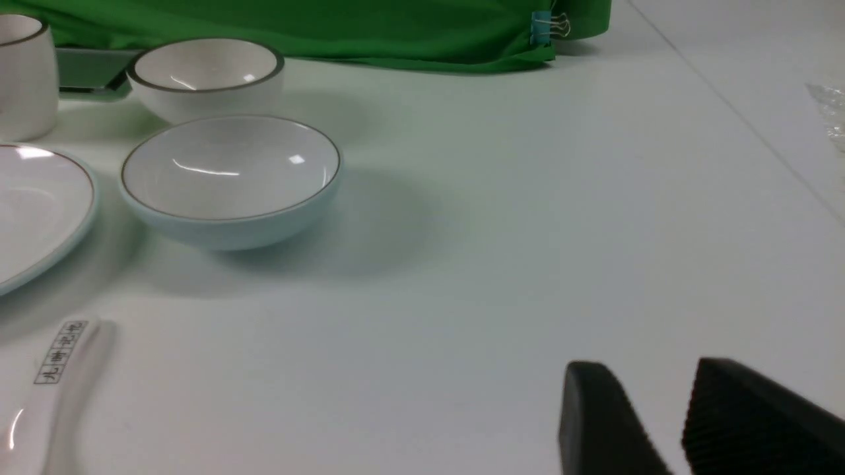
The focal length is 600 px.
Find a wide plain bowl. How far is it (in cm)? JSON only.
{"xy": [231, 178], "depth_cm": 43.4}
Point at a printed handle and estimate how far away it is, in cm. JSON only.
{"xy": [47, 389], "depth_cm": 26.8}
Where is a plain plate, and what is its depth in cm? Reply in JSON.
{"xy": [33, 210], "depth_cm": 37.2}
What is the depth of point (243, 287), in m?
0.339
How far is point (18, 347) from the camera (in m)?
0.296
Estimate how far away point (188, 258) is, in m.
0.358
